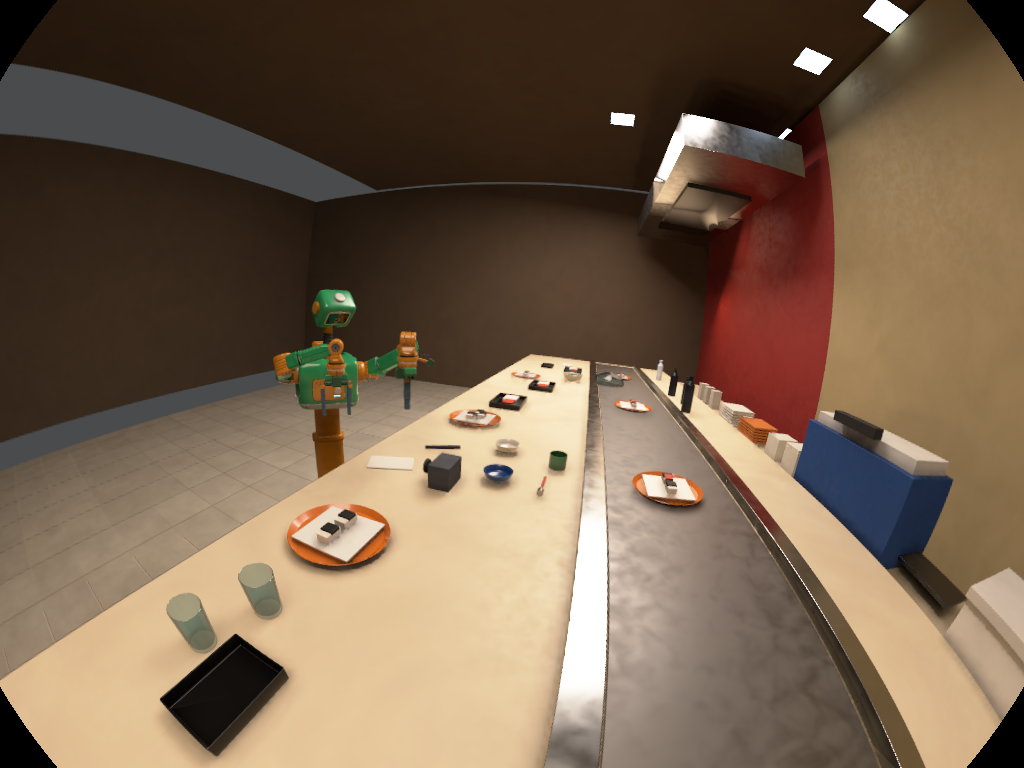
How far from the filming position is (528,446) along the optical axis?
1488 millimetres

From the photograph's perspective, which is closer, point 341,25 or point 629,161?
point 341,25

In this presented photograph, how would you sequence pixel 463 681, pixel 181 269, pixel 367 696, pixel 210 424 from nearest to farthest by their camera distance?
pixel 367 696 → pixel 463 681 → pixel 210 424 → pixel 181 269

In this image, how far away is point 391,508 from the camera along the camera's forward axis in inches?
35.81

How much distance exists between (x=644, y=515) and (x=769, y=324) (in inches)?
120.91

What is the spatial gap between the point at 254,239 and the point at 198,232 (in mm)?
1335

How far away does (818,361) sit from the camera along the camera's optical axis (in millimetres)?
2026

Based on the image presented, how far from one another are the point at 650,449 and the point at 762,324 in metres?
2.660

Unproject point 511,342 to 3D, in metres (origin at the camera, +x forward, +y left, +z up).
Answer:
(6.251, 0.009, 0.726)

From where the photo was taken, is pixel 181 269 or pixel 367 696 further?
pixel 181 269

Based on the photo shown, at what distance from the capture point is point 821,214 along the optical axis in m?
1.862

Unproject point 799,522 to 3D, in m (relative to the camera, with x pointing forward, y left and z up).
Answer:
(0.876, -0.974, -0.469)

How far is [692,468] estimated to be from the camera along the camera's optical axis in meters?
1.326

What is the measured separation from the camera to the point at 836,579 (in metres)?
0.571

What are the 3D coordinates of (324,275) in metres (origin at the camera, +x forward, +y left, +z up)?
(6.877, 4.107, 2.376)

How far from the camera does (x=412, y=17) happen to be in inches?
61.83

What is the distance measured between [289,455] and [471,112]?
4052mm

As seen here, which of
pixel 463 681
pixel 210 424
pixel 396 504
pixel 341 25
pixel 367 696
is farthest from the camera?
pixel 210 424

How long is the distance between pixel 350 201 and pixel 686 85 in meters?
6.743

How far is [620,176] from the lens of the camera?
4555 mm

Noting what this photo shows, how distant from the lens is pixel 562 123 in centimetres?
325.9

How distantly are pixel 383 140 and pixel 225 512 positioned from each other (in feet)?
15.054

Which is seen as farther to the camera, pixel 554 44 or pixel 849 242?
pixel 554 44
